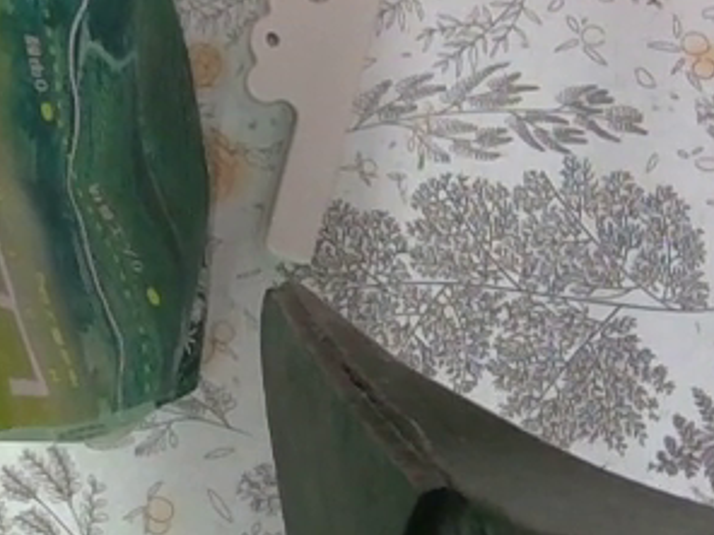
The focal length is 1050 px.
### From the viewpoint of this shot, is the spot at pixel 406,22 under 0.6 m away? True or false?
True

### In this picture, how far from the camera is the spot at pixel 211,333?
I'd say 39.0 cm.

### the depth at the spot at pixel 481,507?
About 7.3 cm from the camera.

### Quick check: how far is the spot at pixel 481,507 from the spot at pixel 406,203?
I'd say 33.1 cm.

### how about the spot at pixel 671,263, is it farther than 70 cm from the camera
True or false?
False

